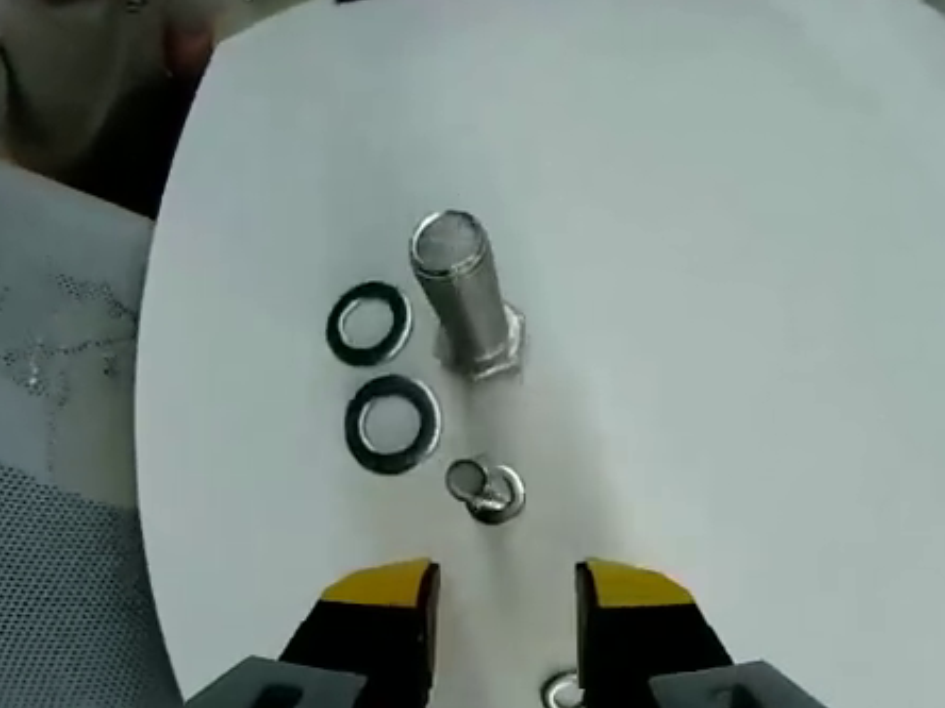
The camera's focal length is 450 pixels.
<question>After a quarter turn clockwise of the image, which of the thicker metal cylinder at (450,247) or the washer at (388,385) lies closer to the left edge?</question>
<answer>the washer</answer>
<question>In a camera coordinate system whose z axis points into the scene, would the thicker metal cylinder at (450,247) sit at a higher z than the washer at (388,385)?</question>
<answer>no</answer>
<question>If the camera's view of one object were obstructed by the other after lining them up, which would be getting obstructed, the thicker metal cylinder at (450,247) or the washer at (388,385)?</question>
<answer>the washer</answer>
